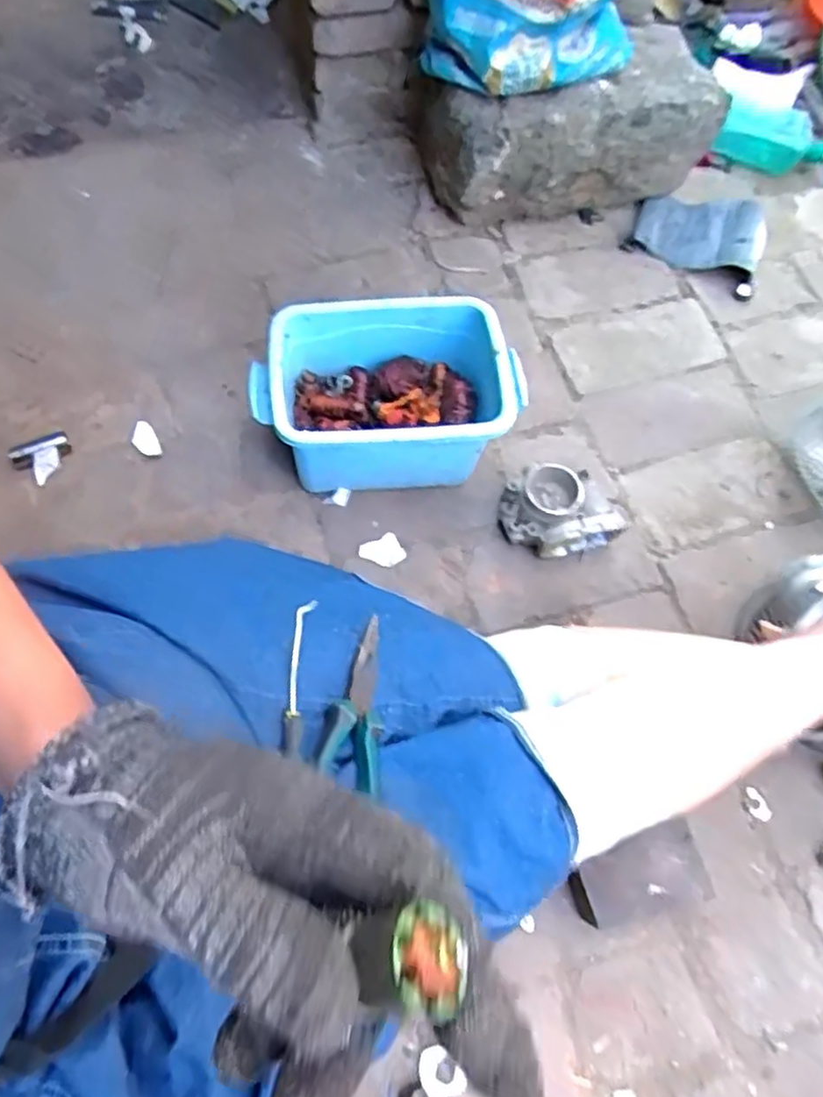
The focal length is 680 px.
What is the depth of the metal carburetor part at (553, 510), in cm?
82.1
